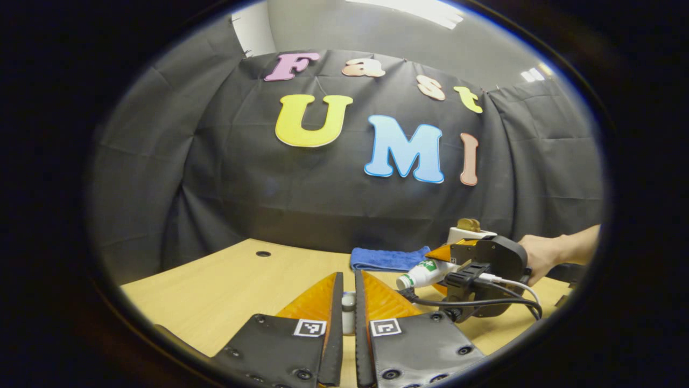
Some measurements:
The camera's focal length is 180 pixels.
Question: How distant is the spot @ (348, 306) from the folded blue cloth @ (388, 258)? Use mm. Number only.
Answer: 568

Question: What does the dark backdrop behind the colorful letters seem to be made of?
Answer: It seems to be made of fabric.

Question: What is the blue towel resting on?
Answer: On the table.

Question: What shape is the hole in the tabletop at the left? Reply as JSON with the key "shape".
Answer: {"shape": "round"}

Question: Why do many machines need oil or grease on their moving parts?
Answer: Oil or grease reduces friction, so the parts move smoothly and wear out more slowly.

